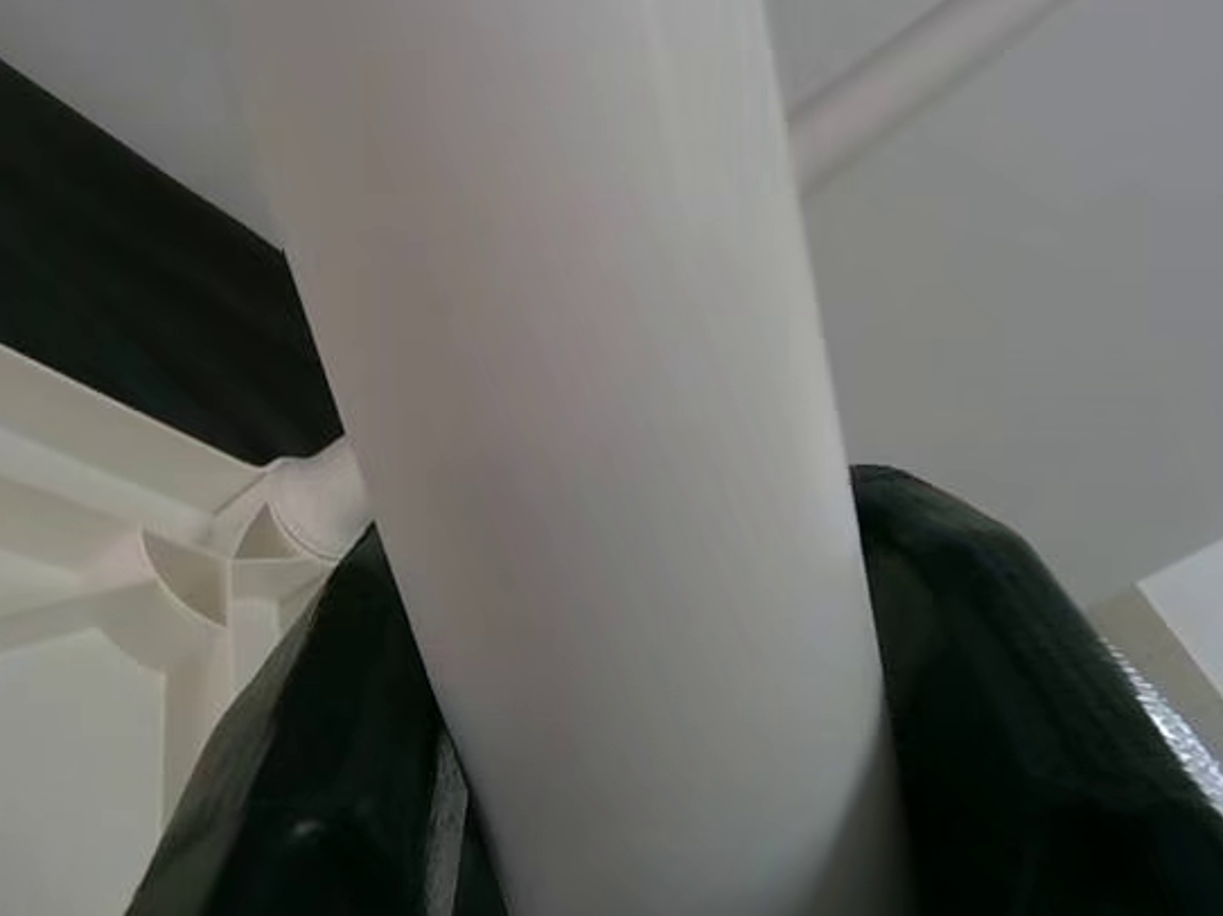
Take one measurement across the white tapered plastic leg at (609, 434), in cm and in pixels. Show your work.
True size ~ 3.3 cm
Opposite edges: (365, 481), (831, 393)
Size in the image = sqrt((831 - 365)**2 + (481 - 393)**2) = 474 px
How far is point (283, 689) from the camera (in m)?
0.062
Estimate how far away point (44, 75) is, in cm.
48.5
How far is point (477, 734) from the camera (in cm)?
6.5
